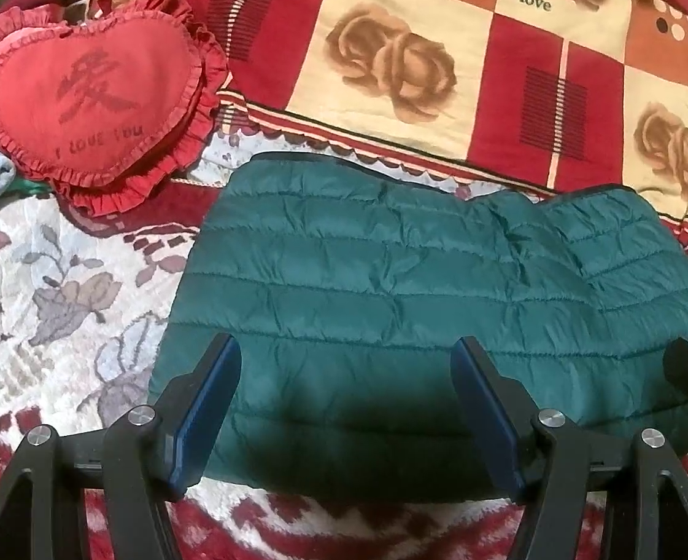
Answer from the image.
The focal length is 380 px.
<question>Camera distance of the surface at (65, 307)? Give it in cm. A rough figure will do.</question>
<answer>34 cm.</answer>
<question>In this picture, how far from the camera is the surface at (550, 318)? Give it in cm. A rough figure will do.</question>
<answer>21 cm.</answer>
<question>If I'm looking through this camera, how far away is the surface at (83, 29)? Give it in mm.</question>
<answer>389 mm.</answer>
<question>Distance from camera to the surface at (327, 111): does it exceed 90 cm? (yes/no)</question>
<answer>No.</answer>
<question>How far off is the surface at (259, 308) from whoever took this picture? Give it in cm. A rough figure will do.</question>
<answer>22 cm.</answer>
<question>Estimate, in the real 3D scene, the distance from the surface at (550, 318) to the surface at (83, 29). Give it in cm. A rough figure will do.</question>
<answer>70 cm.</answer>
